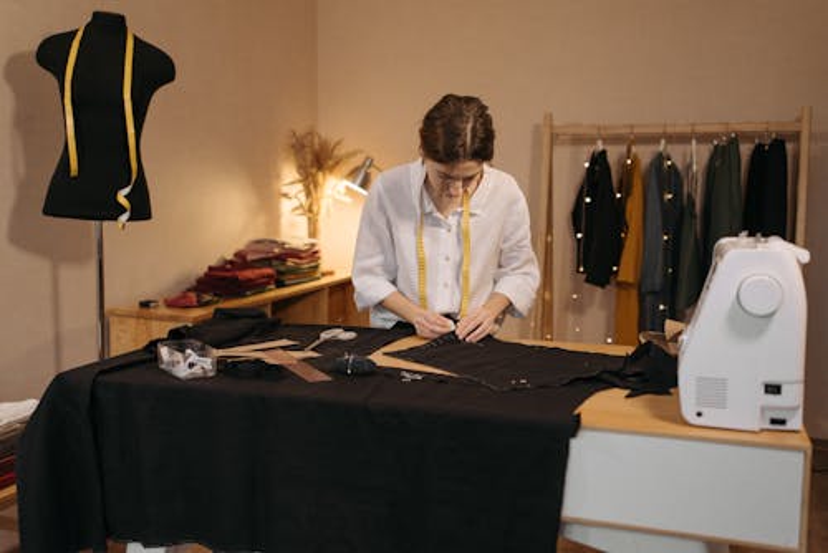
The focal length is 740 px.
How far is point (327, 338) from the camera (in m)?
1.949
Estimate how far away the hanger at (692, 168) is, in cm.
380.5
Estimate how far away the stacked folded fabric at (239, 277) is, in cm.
318.6
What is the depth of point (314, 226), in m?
4.352
